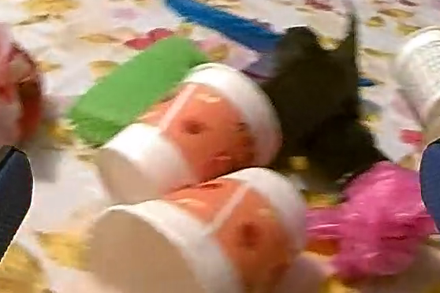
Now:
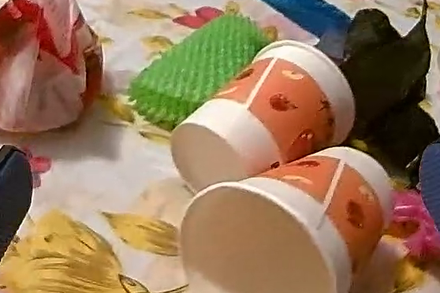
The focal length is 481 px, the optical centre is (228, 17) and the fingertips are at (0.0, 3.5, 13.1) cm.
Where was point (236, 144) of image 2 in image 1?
[148, 167]
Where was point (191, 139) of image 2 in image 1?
[111, 163]
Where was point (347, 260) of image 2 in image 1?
[238, 282]
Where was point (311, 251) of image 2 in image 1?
[189, 274]
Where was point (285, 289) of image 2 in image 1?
out of view
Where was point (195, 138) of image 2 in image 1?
[114, 161]
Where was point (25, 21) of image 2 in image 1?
out of view
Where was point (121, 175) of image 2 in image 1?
[55, 196]
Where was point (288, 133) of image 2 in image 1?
[201, 155]
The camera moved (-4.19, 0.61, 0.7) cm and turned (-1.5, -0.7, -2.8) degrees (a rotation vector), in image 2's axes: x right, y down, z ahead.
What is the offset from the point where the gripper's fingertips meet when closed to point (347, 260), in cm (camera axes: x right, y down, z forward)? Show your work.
Match in image 1: (238, 282)
Lens distortion: too large to triangulate
Depth ≈ 14.9 cm
Right of the camera ≈ 4.2 cm
Down from the camera ≈ 8.5 cm
From the fingertips = (right, down, depth) - fingertips = (4.2, 8.5, 14.9) - (0.0, 3.5, 13.1) = (4.2, 5.0, 1.8) cm
Between the fingers? no
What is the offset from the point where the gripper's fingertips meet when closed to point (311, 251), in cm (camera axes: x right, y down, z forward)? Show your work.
Match in image 1: (189, 274)
Lens distortion: too large to triangulate
Depth ≈ 14.5 cm
Right of the camera ≈ 2.8 cm
Down from the camera ≈ 7.8 cm
From the fingertips = (right, down, depth) - fingertips = (2.8, 7.8, 14.5) - (0.0, 3.5, 13.1) = (2.8, 4.3, 1.4) cm
Between the fingers? no
